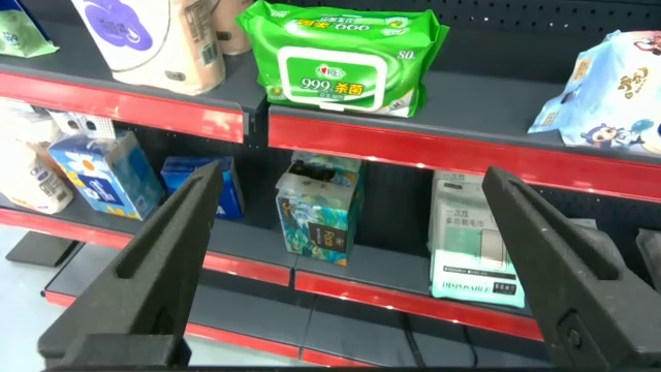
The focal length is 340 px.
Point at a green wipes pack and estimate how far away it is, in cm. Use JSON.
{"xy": [345, 60], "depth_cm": 34.6}
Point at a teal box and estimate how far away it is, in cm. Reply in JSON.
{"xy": [104, 164], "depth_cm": 64.4}
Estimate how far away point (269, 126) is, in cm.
44.3
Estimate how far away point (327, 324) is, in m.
0.955
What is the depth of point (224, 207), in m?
0.739
